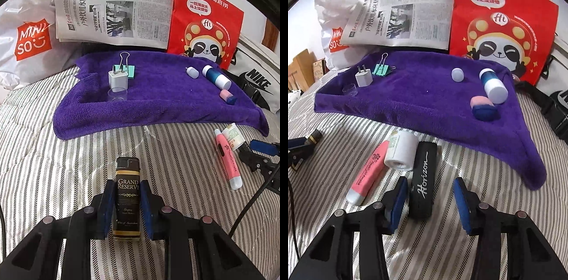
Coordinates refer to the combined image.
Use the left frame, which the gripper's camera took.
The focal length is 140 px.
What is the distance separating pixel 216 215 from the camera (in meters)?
0.111

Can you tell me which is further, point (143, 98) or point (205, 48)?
point (205, 48)

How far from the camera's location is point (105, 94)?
0.197 m

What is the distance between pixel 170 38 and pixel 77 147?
13.15 inches

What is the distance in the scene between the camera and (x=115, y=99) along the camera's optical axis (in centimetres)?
19.3

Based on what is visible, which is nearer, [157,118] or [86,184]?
[86,184]

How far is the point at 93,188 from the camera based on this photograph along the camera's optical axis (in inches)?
4.62

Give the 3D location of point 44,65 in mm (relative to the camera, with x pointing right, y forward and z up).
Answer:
(-204, 212, 172)

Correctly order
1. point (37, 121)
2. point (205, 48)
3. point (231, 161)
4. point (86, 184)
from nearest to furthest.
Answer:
point (86, 184), point (231, 161), point (37, 121), point (205, 48)

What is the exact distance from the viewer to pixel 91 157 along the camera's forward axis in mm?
137

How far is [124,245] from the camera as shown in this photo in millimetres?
89

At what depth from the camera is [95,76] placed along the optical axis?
0.166m

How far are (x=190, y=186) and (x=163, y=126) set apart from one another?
8.2 centimetres

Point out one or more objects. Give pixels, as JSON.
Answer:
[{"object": "Miniso bag", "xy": [30, 43]}, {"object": "newspaper", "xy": [116, 19]}, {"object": "red panda bag", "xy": [204, 30]}]

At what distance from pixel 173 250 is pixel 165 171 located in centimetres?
9.5

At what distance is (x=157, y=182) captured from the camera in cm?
13.0

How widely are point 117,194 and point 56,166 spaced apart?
0.077 meters

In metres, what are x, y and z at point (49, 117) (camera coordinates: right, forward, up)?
(-0.136, 0.169, 0.037)
